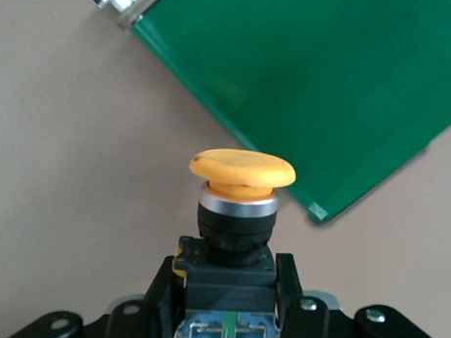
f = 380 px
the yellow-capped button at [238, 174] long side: 4 cm
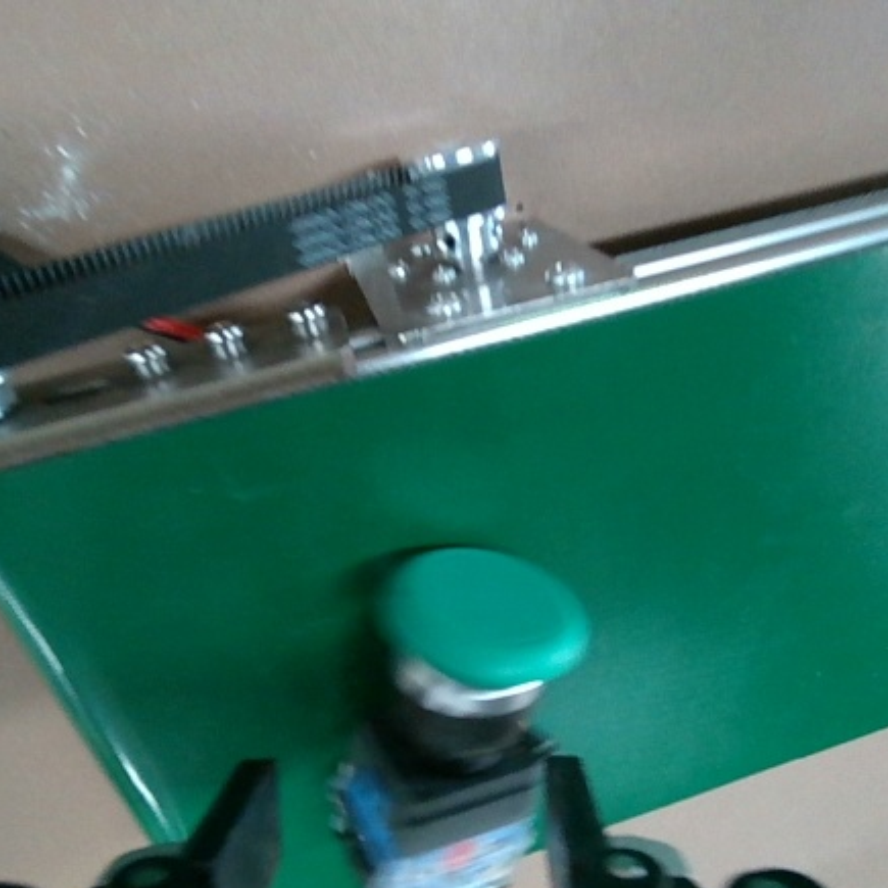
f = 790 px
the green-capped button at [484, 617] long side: 4 cm
